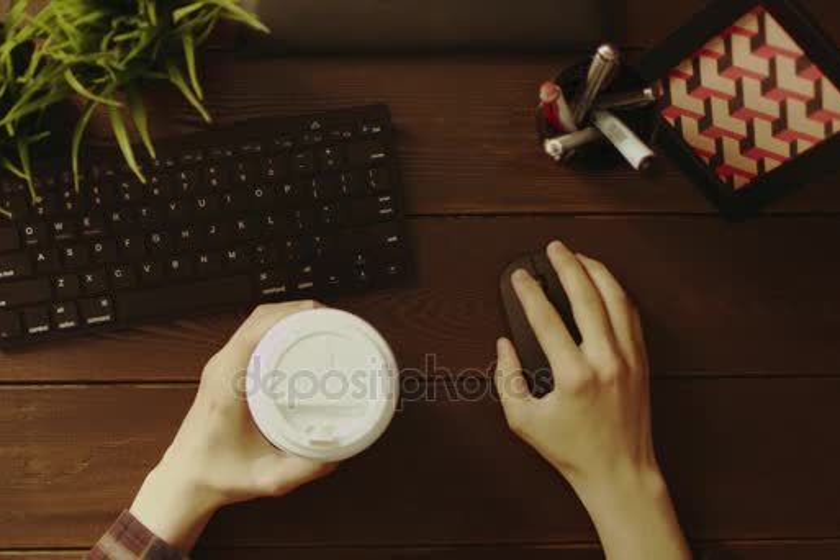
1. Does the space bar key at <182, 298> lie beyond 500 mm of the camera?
Yes
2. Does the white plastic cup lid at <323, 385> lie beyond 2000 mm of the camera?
No
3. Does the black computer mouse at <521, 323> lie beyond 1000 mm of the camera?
No
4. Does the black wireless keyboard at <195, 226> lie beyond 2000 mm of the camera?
No
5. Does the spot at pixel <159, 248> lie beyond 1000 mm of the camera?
No
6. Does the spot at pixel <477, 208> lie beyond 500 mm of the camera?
Yes
